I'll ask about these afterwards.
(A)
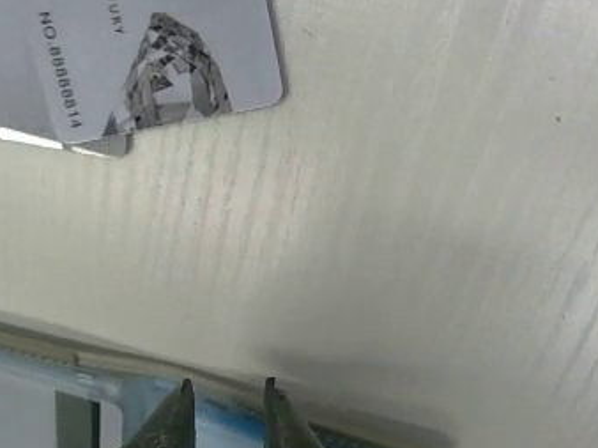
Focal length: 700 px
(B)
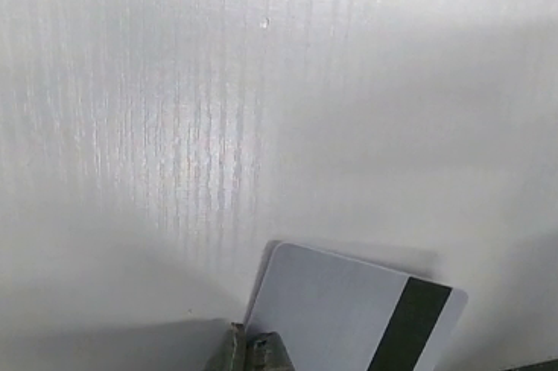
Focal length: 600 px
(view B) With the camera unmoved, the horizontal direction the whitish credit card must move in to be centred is left.
